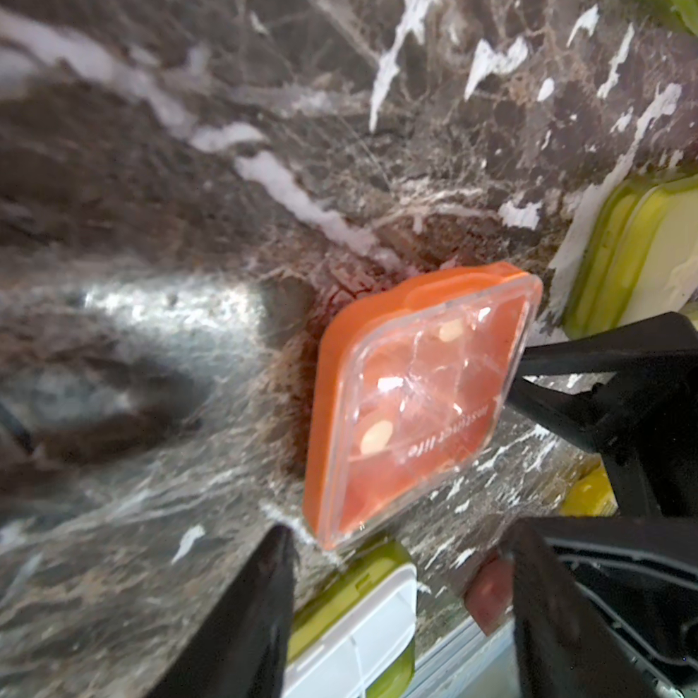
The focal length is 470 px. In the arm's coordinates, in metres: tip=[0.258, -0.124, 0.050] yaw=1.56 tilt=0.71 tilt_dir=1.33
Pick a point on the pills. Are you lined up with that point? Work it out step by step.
Pills: pixel (376, 437)
Spot straight below the gripper: (337, 466)
Error right in the picture ≈ 0.013 m
Error up in the picture ≈ -0.002 m
Picture right, in the arm's axes = (cos(yaw), sin(yaw)) = (cos(1.56), sin(1.56)) = (0.011, 1.000)
Picture up, in the arm's axes = (-sin(yaw), cos(yaw)) = (-1.000, 0.011)
Move = error right * picture right + error up * picture up = 0.013 * (0.011, 1.000) + (-0.002) * (-1.000, 0.011) = (0.002, 0.013) m
Goal = tip + move = (0.258, -0.124) + (0.002, 0.013) = (0.260, -0.111) m
Distance to move = sqrt(0.002^2 + 0.013^2) = 0.013 m
Lined up (within 0.02 m)? 0.013 < 0.02, so yes
